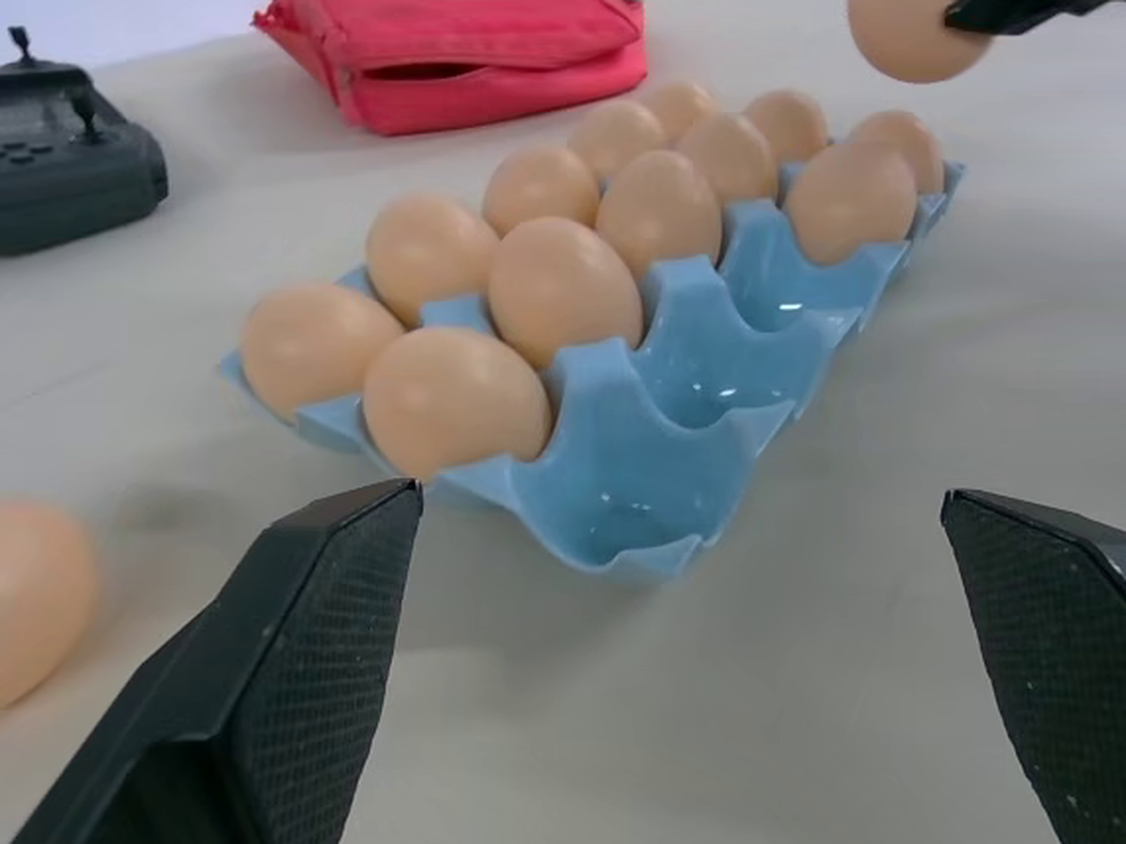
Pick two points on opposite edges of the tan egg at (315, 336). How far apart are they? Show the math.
Actual size ≈ 3.5 cm
Edge pixels: (266, 403), (351, 290)
Size in the image = sqrt((351 - 266)^2 + (403 - 290)^2) = 141 px
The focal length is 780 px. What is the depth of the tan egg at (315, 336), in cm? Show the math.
Depth = focal length * actual size / size in the image = 780 * 3.5 / 141 = 19.4 cm
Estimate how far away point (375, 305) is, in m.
0.197
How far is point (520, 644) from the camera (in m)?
0.159
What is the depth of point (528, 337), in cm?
19.0
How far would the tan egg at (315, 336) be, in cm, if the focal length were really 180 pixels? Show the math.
Depth = focal length * actual size / size in the image = 180 * 3.5 / 141 = 4.5 cm
